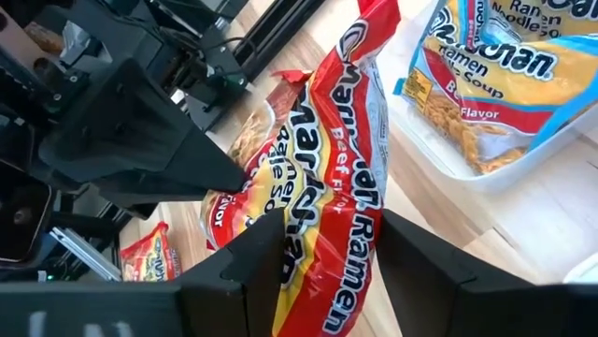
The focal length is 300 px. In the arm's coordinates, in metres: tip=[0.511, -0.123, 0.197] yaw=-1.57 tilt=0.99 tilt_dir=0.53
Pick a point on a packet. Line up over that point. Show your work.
Packet: pixel (326, 215)
Spot straight below the gripper: (330, 220)
Error right in the image: about 0.008 m
Error up in the image: about -0.003 m
Image right, in the arm's axes = (cos(yaw), sin(yaw)) = (cos(-1.57), sin(-1.57)) = (0.001, -1.000)
Image up, in the arm's axes = (-sin(yaw), cos(yaw)) = (1.000, 0.001)
Move = error right * image right + error up * image up = 0.008 * (0.001, -1.000) + (-0.003) * (1.000, 0.001) = (-0.003, -0.008) m
Target = tip + move = (0.511, -0.123) + (-0.003, -0.008) = (0.508, -0.131) m
Distance to move = sqrt((-0.003)^2 + (-0.008)^2) = 0.009 m
Lined up to begin with (within 0.02 m)? 0.009 < 0.02, so yes
